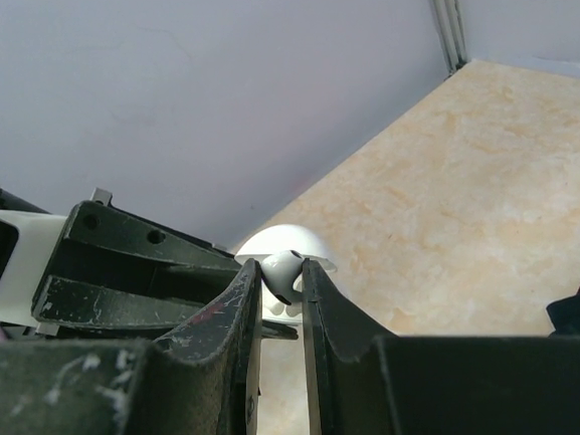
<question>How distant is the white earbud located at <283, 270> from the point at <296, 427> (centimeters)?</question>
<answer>From the point at <296, 427> to the white earbud located at <283, 270> it is 38.0 cm.</answer>
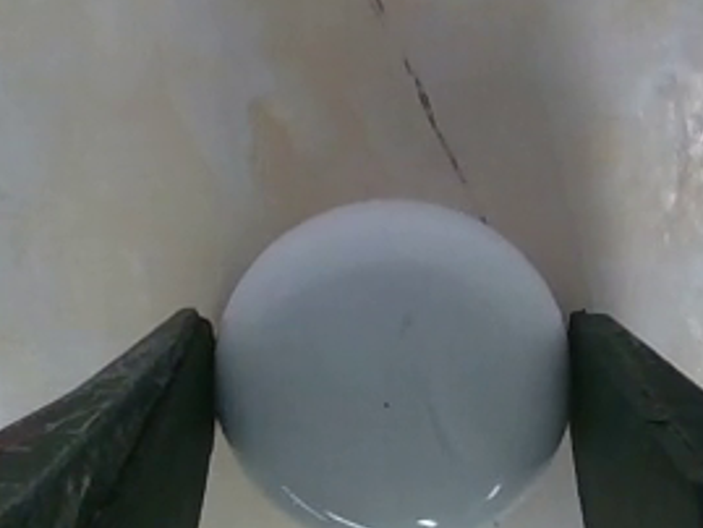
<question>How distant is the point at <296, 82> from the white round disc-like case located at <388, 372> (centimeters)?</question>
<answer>From the white round disc-like case located at <388, 372> to the point at <296, 82> it is 4.5 cm.</answer>
